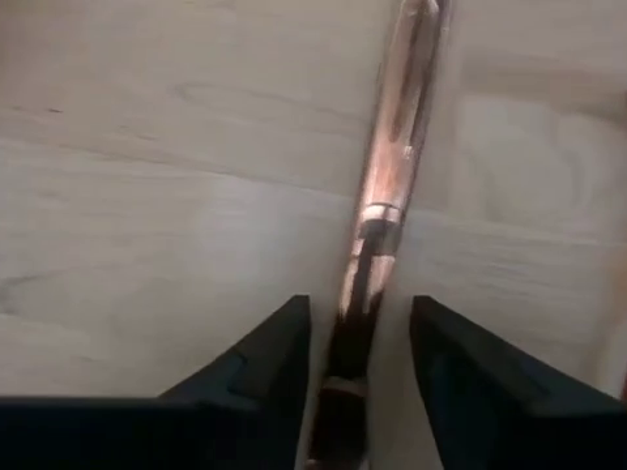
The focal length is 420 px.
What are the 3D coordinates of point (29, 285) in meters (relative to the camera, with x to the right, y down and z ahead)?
(-0.076, 0.013, 0.114)

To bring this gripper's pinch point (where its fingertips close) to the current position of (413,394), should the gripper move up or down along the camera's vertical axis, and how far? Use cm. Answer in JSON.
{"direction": "down", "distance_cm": 2.1}

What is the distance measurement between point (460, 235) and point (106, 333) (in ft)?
0.316

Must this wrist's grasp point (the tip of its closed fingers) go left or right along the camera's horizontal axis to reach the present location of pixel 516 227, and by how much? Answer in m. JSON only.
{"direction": "right", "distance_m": 0.040}

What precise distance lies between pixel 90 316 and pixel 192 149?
0.170 ft

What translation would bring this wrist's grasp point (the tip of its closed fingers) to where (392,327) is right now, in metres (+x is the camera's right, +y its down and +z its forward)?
(0.007, 0.005, 0.000)

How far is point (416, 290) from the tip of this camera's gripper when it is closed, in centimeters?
1.4

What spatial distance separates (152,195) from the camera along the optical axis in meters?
0.115

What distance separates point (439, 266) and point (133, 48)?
0.103 m

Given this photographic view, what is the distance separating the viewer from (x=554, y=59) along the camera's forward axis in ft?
0.375

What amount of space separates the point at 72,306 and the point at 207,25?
0.279ft

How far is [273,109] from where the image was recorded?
0.116m

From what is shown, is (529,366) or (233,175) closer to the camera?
(529,366)

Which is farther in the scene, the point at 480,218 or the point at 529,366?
the point at 480,218

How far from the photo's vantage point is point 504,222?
0.110m

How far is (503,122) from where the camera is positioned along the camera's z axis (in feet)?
0.371

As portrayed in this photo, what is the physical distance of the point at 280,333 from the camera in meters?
0.080

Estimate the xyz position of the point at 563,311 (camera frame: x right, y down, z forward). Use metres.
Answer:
(0.065, 0.020, 0.107)

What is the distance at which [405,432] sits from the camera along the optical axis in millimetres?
105

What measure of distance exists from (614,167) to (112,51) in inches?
5.55

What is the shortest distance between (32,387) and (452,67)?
141 mm

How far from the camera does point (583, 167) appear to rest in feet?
0.364

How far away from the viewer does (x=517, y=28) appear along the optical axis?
0.116 metres

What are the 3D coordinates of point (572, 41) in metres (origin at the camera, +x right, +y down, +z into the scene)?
(0.072, -0.053, 0.115)
